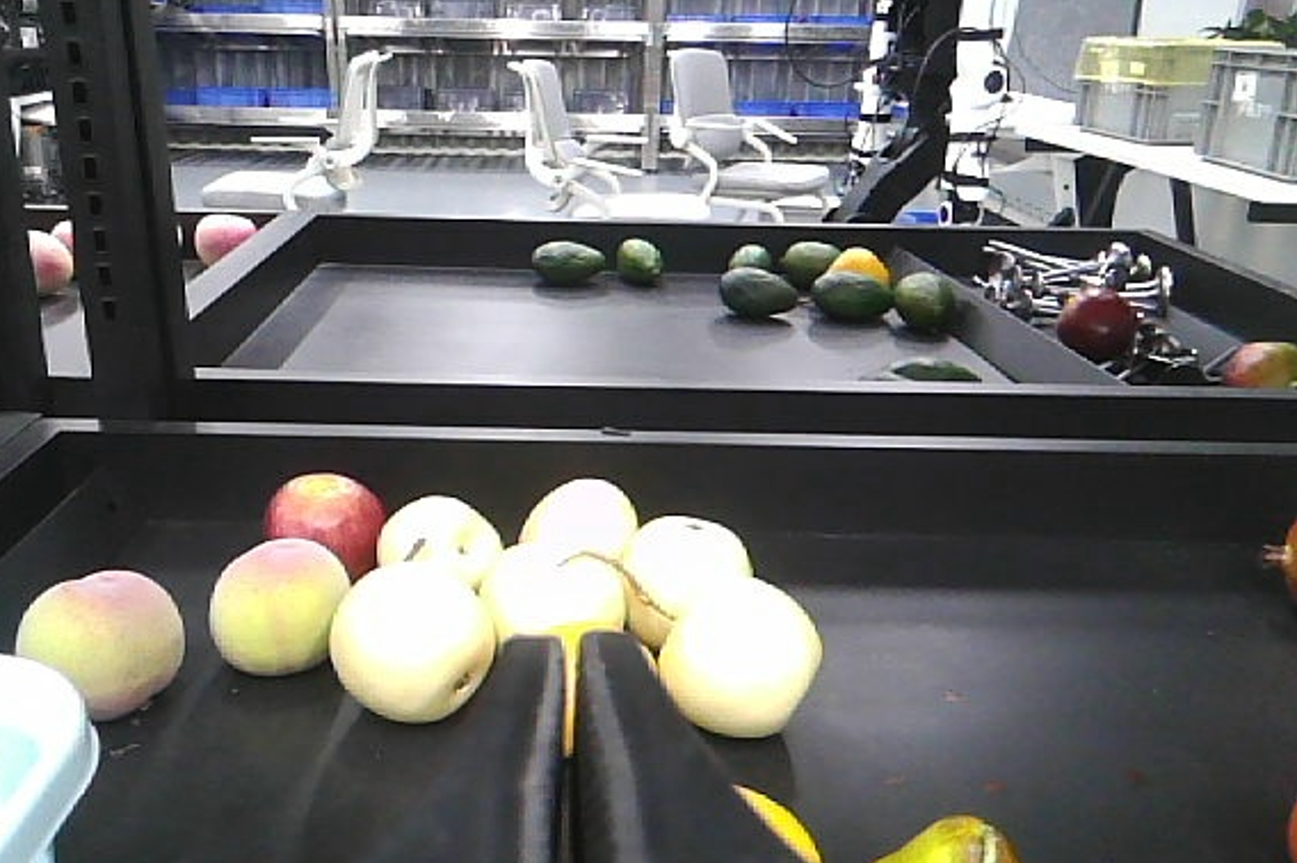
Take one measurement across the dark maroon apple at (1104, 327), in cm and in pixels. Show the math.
Actual size ≈ 7.3 cm
Edge pixels: (1067, 306), (1130, 342)
Size in the image = √((1130 − 1067)² + (342 − 306)²) = 73 px
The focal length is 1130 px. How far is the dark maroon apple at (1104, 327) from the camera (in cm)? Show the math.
Distance = focal length × actual size ÷ size in the image = 1130 × 7.3 ÷ 73 = 113.0 cm
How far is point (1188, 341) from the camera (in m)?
1.30
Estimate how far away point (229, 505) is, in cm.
82.8
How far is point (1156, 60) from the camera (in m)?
2.54
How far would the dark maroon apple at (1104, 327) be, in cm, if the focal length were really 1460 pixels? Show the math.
Distance = focal length × actual size ÷ size in the image = 1460 × 7.3 ÷ 73 = 146.0 cm
